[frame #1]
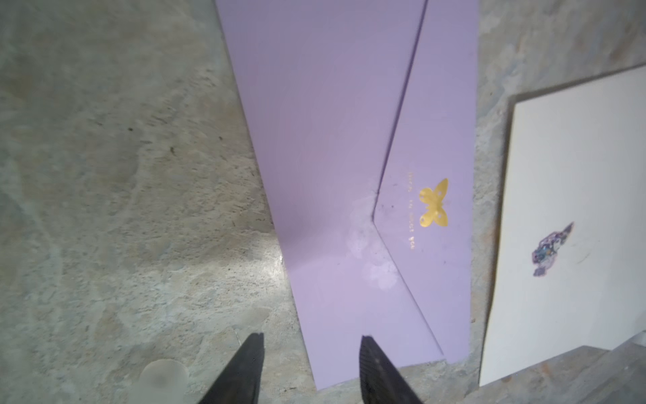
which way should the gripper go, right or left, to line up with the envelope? right
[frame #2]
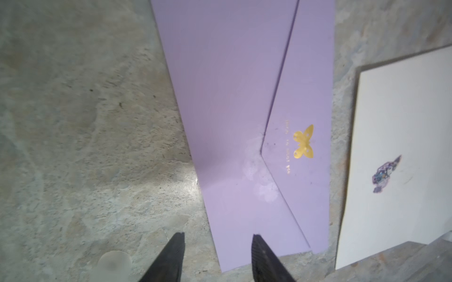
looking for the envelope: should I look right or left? right
